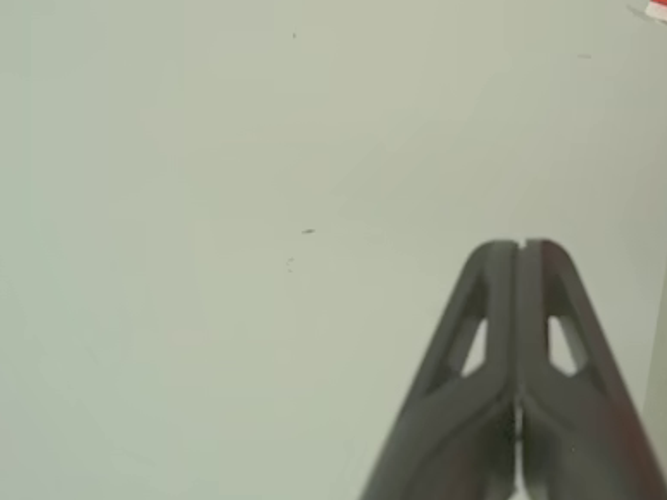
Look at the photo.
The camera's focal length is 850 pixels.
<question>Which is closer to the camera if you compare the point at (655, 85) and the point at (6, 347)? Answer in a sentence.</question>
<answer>In the comparison between the point at (655, 85) and the point at (6, 347), the closer to the camera is the point at (655, 85).</answer>
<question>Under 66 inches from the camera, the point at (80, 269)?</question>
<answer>Yes</answer>
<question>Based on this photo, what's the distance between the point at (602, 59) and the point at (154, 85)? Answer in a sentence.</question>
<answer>The distance from the point at (602, 59) to the point at (154, 85) is 12.1 inches.</answer>
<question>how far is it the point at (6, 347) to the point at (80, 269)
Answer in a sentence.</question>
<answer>The 3D distance between the point at (6, 347) and the point at (80, 269) comes to 4.3 inches.</answer>
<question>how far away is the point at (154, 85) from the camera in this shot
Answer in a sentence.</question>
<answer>The point at (154, 85) appears at a camera distance of 24.2 inches.</answer>
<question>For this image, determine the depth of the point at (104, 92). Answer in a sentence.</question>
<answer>The range from the camera to the point at (104, 92) is 24.4 inches.</answer>
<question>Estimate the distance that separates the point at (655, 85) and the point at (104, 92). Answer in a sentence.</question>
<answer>The vector from the point at (655, 85) to the point at (104, 92) has a length of 14.9 inches.</answer>
